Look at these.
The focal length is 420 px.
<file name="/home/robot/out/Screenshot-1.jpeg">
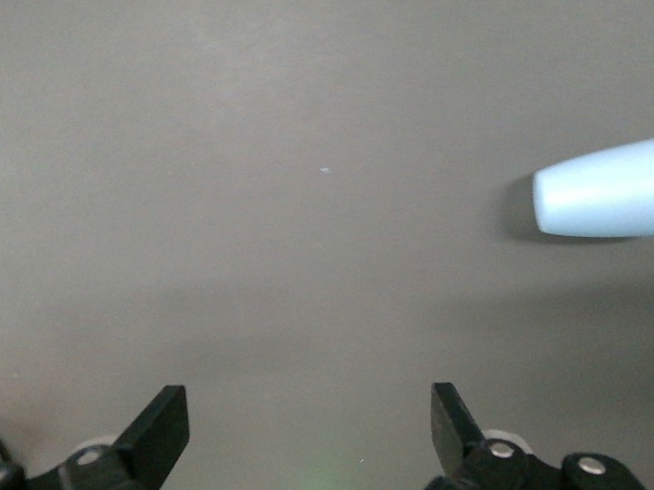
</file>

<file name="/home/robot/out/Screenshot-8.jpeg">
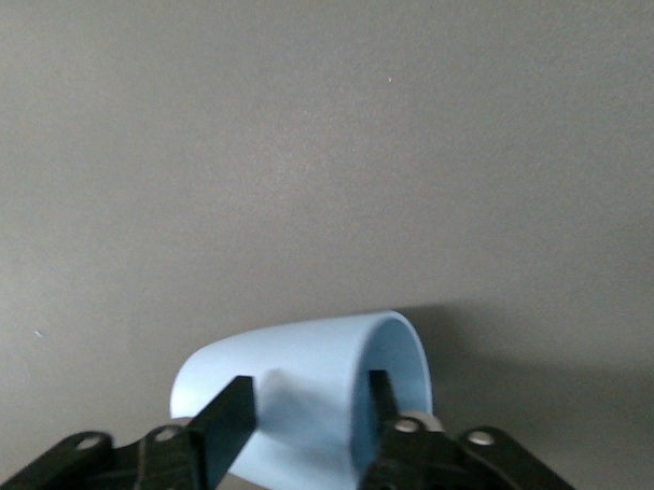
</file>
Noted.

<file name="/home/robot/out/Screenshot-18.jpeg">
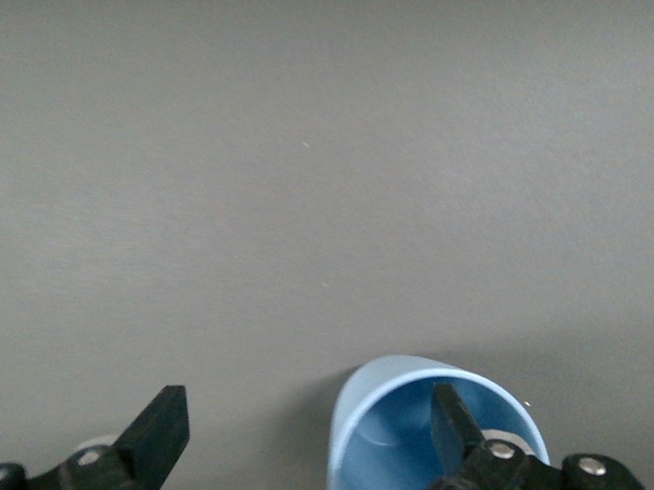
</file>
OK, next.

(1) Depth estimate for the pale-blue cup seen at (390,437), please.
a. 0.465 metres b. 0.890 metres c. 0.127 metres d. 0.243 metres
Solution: d. 0.243 metres
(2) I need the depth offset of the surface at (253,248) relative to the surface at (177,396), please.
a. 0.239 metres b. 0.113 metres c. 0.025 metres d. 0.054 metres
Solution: b. 0.113 metres
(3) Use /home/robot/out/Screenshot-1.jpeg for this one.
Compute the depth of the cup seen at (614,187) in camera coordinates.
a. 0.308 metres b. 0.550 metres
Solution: a. 0.308 metres
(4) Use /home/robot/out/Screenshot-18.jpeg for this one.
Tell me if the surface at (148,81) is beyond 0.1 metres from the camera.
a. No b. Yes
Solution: b. Yes
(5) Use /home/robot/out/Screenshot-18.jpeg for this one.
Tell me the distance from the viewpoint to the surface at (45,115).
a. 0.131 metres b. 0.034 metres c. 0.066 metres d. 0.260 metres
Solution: d. 0.260 metres
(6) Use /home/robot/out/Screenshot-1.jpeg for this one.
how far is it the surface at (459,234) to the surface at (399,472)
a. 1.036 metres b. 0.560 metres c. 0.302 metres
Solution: c. 0.302 metres
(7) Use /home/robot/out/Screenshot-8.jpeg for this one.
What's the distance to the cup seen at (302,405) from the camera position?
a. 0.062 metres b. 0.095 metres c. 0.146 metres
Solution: c. 0.146 metres
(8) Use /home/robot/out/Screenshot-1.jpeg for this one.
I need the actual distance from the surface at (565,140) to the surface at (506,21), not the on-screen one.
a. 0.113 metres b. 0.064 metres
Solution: a. 0.113 metres
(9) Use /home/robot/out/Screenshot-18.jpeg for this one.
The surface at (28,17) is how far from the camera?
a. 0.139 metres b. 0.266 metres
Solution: b. 0.266 metres
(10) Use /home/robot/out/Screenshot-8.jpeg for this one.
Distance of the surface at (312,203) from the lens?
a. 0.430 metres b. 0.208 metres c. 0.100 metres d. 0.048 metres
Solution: b. 0.208 metres
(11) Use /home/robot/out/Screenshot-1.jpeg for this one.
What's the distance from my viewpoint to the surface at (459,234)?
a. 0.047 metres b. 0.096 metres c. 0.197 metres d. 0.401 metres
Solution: d. 0.401 metres
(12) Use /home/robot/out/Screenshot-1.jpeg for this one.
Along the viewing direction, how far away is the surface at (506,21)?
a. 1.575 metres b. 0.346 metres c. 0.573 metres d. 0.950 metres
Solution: b. 0.346 metres
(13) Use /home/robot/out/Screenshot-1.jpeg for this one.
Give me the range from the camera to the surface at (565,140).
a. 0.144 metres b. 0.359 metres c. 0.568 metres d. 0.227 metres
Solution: b. 0.359 metres
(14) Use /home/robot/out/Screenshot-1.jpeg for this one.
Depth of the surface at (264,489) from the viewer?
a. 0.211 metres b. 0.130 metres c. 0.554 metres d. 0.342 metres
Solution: c. 0.554 metres
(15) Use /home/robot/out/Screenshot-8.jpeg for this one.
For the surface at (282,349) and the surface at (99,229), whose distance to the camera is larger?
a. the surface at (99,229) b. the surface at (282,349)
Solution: a. the surface at (99,229)
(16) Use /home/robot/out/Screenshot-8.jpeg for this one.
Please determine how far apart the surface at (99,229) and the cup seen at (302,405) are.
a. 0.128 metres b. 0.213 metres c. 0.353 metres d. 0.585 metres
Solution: b. 0.213 metres
